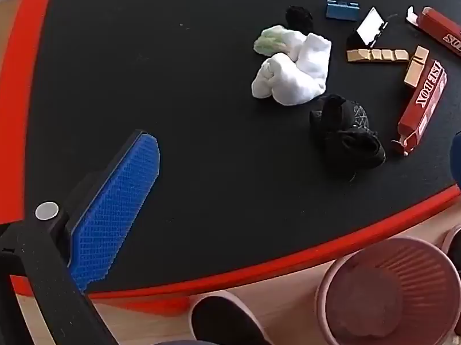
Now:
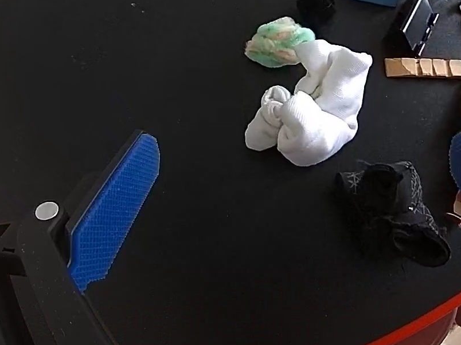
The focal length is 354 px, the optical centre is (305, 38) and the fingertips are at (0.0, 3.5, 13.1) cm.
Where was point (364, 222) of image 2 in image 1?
[325, 137]
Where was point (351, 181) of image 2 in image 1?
[318, 115]
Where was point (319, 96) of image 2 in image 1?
[296, 61]
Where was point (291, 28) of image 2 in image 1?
[282, 30]
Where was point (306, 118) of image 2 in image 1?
[288, 72]
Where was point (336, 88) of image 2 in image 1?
[307, 56]
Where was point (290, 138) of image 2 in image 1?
[278, 87]
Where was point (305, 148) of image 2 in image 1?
[288, 92]
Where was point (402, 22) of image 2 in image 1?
[358, 27]
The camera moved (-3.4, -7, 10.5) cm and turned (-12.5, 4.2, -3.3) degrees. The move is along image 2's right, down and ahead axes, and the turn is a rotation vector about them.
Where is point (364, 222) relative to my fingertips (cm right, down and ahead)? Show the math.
Match in image 1: (325, 137)
Lens distortion: too large to triangulate
Depth ≈ 14.7 cm
Right of the camera ≈ 2.8 cm
Down from the camera ≈ 8.6 cm
From the fingertips = (right, down, depth) − fingertips = (2.8, 8.6, 14.7) − (0.0, 3.5, 13.1) = (2.8, 5.1, 1.6) cm
Would the fingertips close on that exact spot? no
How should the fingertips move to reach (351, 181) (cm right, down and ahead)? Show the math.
Match in image 1: (318, 115)
Lens distortion: significant, but it mostly cancels in the depth
With the camera's turn undone = (318, 115) rotated by (12.5, -4.2, 3.3) degrees = (290, 36)
Parallax in y = 36 − 181 = -145 px
Pixels from centre = 36 − 38 = -2 px
Depth = (focal length × move down − pixels from centre × move ahead) ÷ parallax = (354 × (-7) − (-2) × 10.5) ÷ (-145) = (-2478 − (-21)) ÷ (-145) = -2457 ÷ (-145) = 16.9 cm
Right of the camera ≈ 2.4 cm
Down from the camera ≈ 7.4 cm
From the fingertips = (right, down, depth) − fingertips = (2.4, 7.4, 16.9) − (0.0, 3.5, 13.1) = (2.4, 3.9, 3.8) cm
Would the fingertips close on that exact spot? no
